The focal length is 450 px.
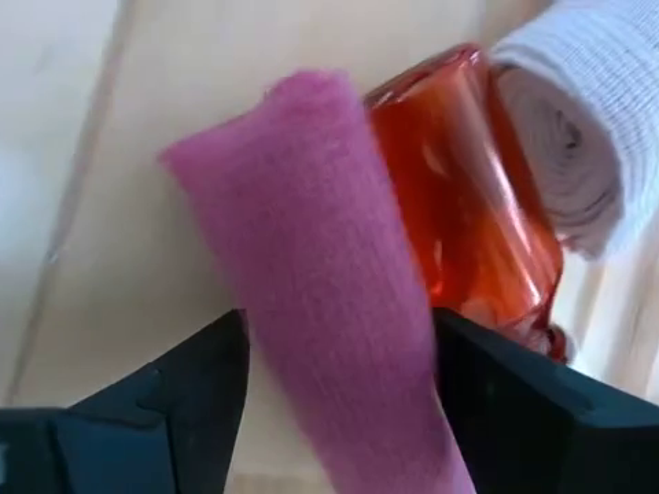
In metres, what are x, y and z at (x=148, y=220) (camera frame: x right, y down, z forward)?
(-0.040, -0.006, 0.096)

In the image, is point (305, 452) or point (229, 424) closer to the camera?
point (229, 424)

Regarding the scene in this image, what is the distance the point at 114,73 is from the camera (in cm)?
9.1

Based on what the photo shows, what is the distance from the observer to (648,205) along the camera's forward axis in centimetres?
10.8

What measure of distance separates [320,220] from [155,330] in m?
0.048

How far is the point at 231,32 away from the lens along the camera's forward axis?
0.099 m

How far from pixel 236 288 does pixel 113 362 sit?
0.118 feet

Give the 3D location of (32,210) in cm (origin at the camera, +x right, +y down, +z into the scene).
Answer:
(-6.1, -0.8, 8.7)

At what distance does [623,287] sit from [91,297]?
16.8 centimetres

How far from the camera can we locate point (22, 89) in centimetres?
8.5

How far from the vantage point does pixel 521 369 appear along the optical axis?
0.074m

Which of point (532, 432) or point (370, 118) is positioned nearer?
point (532, 432)

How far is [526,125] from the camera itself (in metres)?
0.105

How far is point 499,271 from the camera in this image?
10.1 cm

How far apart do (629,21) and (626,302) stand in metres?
0.102

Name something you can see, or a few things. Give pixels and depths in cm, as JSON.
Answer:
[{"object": "magenta roll", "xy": [332, 275], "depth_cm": 8.4}]

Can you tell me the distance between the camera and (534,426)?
2.69 inches

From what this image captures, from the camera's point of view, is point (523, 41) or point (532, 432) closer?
point (532, 432)
